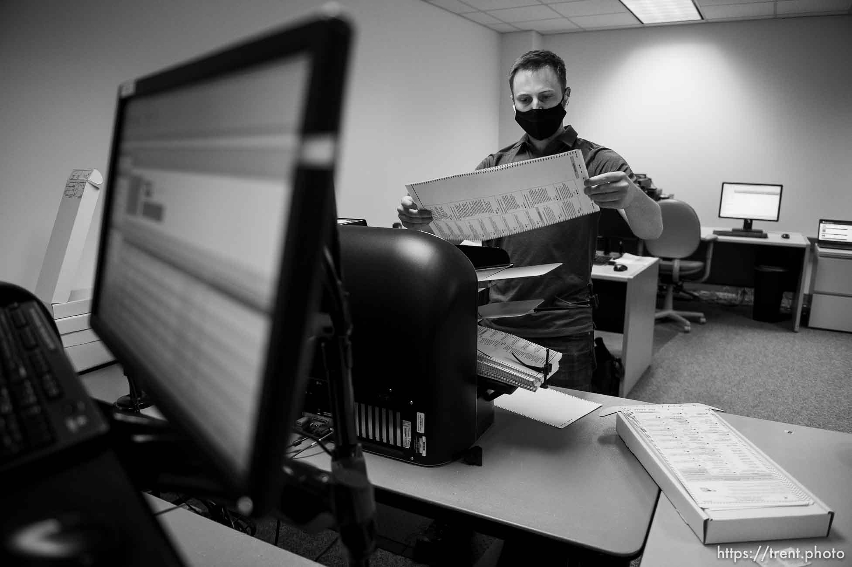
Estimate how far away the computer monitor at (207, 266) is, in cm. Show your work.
Edges: (310, 18), (241, 511)
Real size: about 34.1 cm
Size in the image = sqrt((310 - 241)^2 + (511 - 18)^2) = 498 px
Focal length: about 570 px
Depth = focal length * real size / size in the image = 570 * 34.1 / 498 = 39.0 cm
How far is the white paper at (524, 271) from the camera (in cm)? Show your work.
Edges: (476, 274), (557, 267)
Real size: about 16.4 cm
Size in the image = sqrt((557 - 476)^2 + (274 - 267)^2) = 81 px
Depth = focal length * real size / size in the image = 570 * 16.4 / 81 = 115.4 cm
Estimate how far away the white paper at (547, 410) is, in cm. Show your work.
Edges: (493, 401), (600, 406)
Real size: about 24.5 cm
Size in the image = sqrt((600 - 493)^2 + (406 - 401)^2) = 107 px
Depth = focal length * real size / size in the image = 570 * 24.5 / 107 = 130.5 cm
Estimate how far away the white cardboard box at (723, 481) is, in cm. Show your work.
Edges: (622, 406), (782, 540)
Real size: about 30.3 cm
Size in the image = sqrt((782 - 622)^2 + (540 - 406)^2) = 209 px
Depth = focal length * real size / size in the image = 570 * 30.3 / 209 = 82.6 cm
